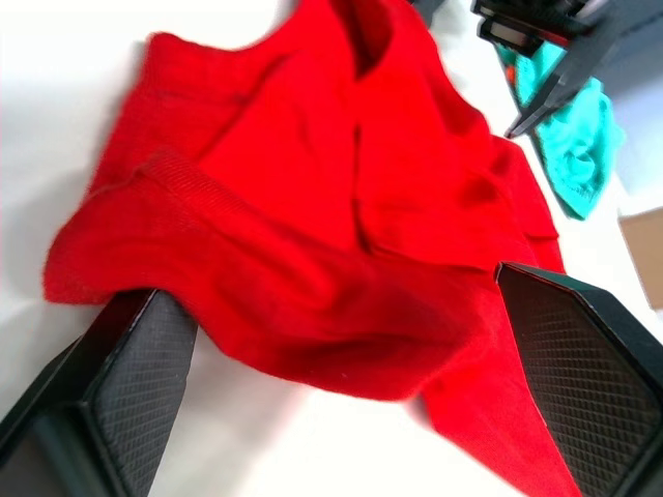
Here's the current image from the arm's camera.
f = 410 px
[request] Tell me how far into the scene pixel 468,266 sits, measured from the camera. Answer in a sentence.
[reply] Its depth is about 18 cm.
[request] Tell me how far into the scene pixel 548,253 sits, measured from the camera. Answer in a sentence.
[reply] Its depth is about 29 cm.
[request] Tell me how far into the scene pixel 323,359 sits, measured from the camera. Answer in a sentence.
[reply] Its depth is about 10 cm.
